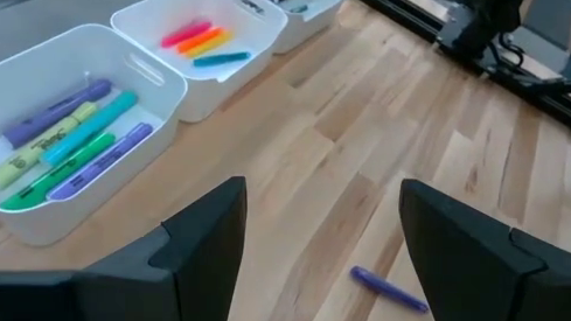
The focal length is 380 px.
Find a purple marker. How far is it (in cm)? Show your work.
Pixel: (25, 131)
Edges: (9, 140), (110, 84)
Apparent span = sqrt((110 - 9)^2 + (140 - 84)^2) = 115 px
Physical span: about 11.4 cm
Depth = focal length * physical span / apparent span = 380 * 11.4 / 115 = 37.7 cm
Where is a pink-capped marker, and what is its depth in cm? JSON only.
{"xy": [197, 26], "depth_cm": 55.2}
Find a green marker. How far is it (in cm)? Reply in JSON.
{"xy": [48, 182], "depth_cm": 34.0}
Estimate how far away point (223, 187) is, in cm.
9.7
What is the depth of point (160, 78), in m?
0.401
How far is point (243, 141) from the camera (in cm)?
45.9
